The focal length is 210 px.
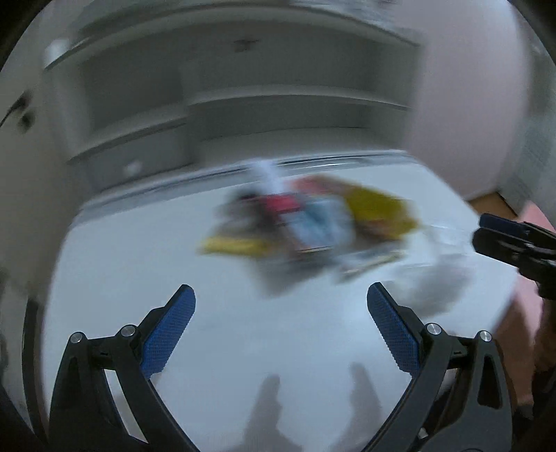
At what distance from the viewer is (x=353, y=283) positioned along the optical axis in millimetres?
214

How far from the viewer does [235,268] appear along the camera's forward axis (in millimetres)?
224

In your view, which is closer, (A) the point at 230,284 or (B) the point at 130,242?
(A) the point at 230,284

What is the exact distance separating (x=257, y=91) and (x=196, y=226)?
265mm

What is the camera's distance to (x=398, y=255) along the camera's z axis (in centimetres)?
23.9

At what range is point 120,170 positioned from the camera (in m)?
0.31

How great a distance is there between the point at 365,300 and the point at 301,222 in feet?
0.35

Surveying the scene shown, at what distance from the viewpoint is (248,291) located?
205 mm

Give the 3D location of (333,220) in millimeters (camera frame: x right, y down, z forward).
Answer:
(54, -5, 203)

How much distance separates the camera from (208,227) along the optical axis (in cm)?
26.5

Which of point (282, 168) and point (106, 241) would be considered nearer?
point (106, 241)

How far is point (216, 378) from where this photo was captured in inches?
5.61

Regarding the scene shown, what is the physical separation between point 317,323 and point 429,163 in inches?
40.83

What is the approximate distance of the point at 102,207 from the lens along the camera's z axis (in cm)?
28.8

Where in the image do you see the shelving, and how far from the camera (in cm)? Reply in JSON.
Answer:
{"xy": [243, 115], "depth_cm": 45.1}

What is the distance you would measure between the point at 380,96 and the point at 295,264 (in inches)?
19.72

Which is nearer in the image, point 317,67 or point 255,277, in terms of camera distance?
point 255,277

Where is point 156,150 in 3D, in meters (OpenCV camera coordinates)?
(-0.218, -0.135, 0.322)
